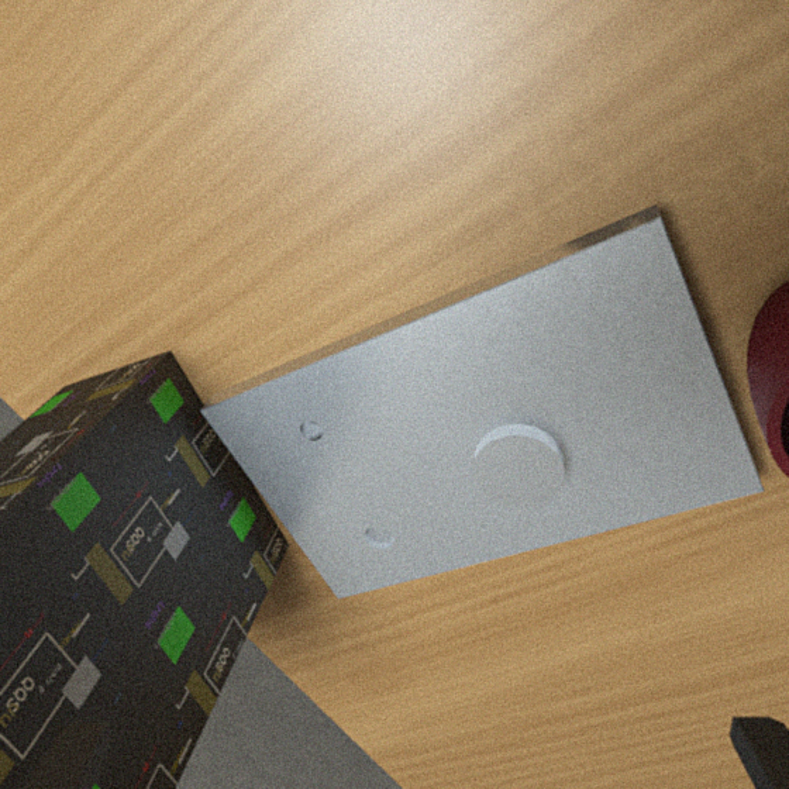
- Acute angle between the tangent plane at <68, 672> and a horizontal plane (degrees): 90 degrees
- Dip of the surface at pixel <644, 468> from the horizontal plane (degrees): 0 degrees
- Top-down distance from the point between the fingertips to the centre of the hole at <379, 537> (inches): 5 in
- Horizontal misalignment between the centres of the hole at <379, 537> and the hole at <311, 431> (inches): 2 in
